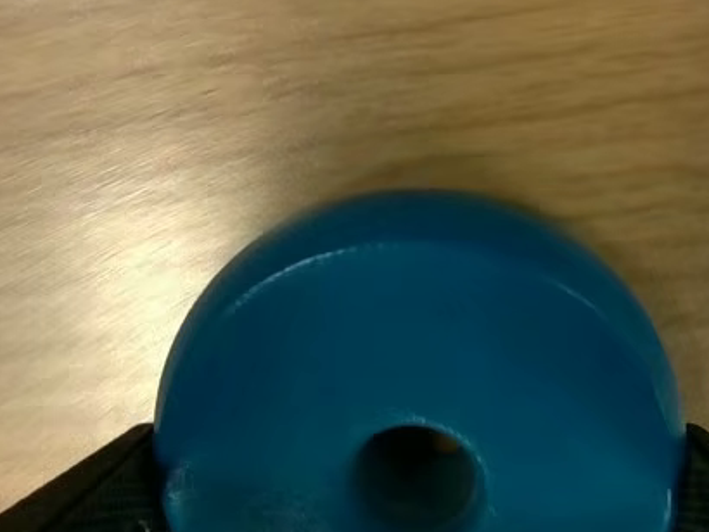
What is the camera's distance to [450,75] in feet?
0.283

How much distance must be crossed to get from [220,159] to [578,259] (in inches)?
1.97

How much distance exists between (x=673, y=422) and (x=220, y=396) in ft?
0.172

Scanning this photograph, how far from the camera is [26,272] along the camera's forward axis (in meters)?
0.104

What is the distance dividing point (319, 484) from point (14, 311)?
5.6 centimetres

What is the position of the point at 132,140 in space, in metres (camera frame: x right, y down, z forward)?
(-0.031, -0.018, 0.095)

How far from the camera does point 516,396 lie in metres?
0.075

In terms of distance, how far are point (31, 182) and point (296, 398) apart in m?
0.052

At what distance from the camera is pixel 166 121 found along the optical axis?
94mm

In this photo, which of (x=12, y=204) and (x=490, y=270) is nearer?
(x=490, y=270)

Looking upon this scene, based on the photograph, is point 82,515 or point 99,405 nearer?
point 82,515

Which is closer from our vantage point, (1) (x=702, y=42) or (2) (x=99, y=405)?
(1) (x=702, y=42)

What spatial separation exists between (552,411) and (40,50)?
0.081 metres

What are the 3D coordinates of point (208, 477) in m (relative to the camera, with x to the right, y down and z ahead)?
(-0.017, 0.025, 0.083)

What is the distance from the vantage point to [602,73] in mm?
84

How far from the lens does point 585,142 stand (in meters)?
0.087

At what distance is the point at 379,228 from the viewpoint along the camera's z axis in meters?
0.073

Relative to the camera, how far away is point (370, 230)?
2.88 inches

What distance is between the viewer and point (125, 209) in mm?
98

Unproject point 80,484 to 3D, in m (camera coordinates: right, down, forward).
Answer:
(-0.029, 0.023, 0.075)

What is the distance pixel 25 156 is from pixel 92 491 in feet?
0.162
